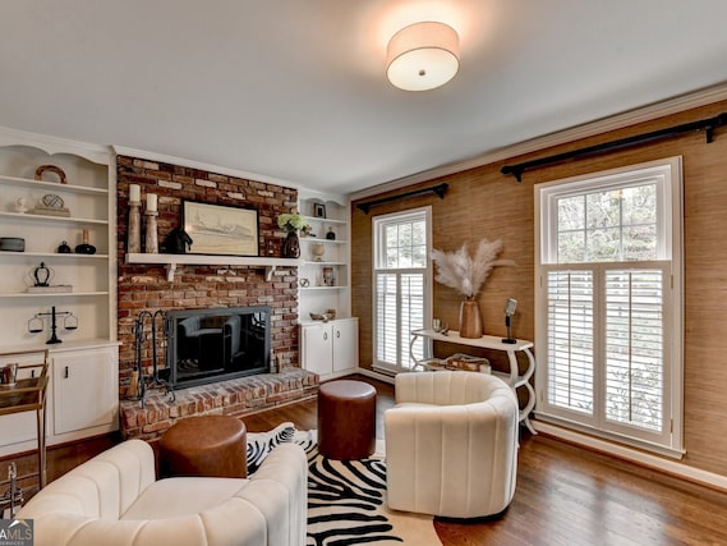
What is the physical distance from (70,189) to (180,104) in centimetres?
169

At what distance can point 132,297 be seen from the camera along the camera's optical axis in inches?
131

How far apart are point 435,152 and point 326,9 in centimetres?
205

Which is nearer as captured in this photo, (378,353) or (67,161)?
(67,161)

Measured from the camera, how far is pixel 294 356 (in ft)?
14.6

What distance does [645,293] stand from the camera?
2586 mm

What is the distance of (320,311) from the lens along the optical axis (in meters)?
5.12

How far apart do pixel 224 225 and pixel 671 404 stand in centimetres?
418

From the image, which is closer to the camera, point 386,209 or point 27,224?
point 27,224

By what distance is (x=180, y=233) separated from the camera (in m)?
3.48

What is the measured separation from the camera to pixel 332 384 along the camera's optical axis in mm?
2931

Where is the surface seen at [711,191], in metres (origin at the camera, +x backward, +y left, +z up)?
(-2.34, -2.29, 0.54)

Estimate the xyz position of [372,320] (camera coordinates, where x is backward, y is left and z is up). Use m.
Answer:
(-4.82, -0.12, -0.64)

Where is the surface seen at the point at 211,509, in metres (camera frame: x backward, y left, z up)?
(-1.08, 0.47, -0.72)

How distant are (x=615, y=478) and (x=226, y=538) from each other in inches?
103

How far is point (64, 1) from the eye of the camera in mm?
1490

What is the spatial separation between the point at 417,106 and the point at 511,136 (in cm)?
106

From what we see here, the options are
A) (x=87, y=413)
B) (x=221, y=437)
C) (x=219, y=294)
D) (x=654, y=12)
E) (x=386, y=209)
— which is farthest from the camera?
(x=386, y=209)

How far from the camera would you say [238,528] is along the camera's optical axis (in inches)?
41.0

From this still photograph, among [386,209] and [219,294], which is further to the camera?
[386,209]

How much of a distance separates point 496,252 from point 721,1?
2.13 metres

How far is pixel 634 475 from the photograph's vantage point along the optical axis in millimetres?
2475

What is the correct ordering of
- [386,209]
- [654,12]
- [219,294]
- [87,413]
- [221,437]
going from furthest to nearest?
1. [386,209]
2. [219,294]
3. [87,413]
4. [221,437]
5. [654,12]
